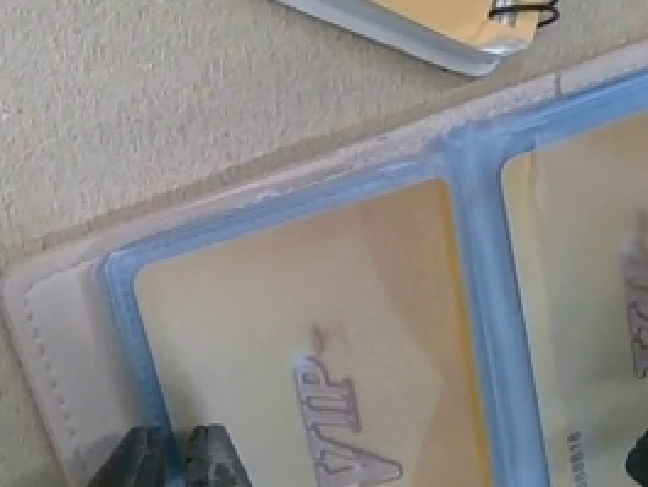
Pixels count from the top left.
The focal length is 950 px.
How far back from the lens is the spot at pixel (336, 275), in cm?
It's 16.3 cm away.
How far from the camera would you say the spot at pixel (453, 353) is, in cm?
17.6 cm.
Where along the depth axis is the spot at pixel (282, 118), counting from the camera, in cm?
15.6 cm from the camera.
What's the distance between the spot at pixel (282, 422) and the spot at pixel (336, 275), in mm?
The distance is about 27 mm.
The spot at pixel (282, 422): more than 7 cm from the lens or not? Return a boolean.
True
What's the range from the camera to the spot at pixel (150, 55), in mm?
It's about 144 mm away.
